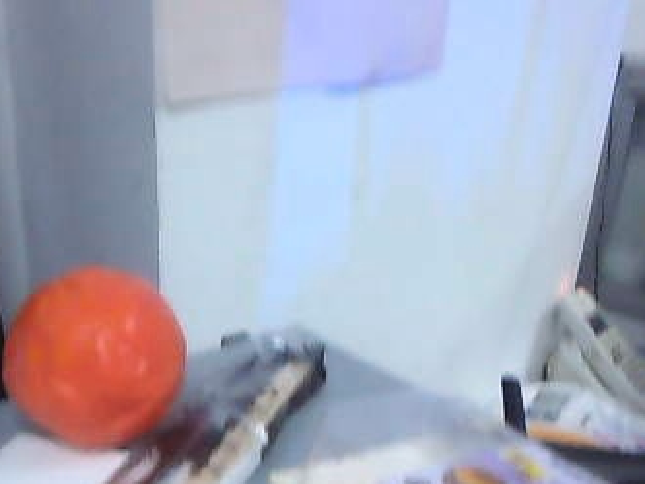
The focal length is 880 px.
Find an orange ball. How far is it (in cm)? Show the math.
Pixel: (94, 352)
Endpoints: (43, 427), (150, 284)
Size in pixels = sqrt((150 - 43)**2 + (427 - 284)**2) = 179 px
Physical size ~ 7.5 cm
Depth = focal length * physical size / size in pixels = 880 * 7.5 / 179 = 36.9 cm
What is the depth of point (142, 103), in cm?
57.6
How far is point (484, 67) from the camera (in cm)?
78.5
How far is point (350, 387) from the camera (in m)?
0.456
